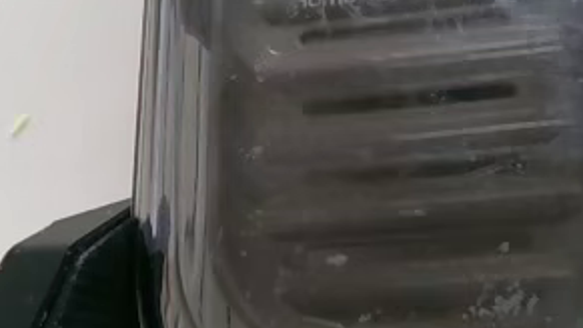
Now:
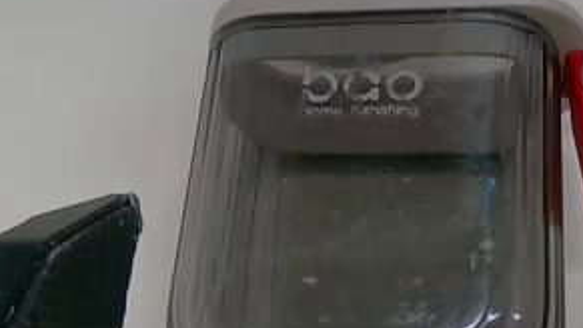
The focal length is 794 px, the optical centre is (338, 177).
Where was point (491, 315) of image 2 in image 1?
moved
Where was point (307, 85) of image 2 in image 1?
moved
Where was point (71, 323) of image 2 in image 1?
on the gripper
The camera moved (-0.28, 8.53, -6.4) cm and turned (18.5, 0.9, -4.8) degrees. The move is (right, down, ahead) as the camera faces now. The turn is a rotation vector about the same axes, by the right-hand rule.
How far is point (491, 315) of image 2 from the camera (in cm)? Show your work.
Same point in image 1: it moved, so can't triangulate
Depth by eye ~ 11.5 cm
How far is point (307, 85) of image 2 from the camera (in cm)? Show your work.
Same point in image 1: it moved, so can't triangulate
Depth by eye ~ 13.2 cm
